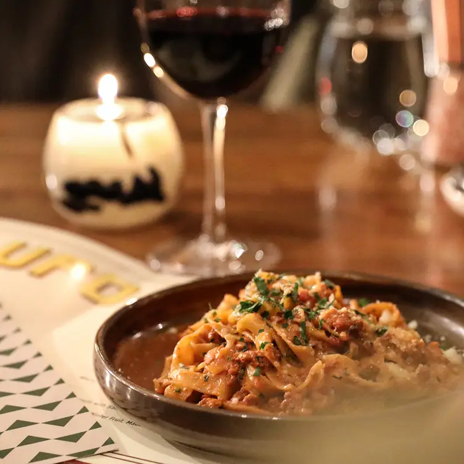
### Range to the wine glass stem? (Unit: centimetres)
59.6 centimetres.

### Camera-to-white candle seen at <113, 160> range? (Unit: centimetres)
59.4 centimetres.

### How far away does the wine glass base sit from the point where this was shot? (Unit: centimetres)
57.1 centimetres.

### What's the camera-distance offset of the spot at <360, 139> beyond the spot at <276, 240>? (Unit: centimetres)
14.7 centimetres.

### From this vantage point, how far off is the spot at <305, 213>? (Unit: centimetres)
64.0 centimetres.

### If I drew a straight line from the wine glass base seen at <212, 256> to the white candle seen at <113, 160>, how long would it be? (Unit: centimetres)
8.0 centimetres.

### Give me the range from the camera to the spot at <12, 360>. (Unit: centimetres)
46.1 centimetres.

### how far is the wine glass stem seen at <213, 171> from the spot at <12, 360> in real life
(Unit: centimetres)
18.2 centimetres.

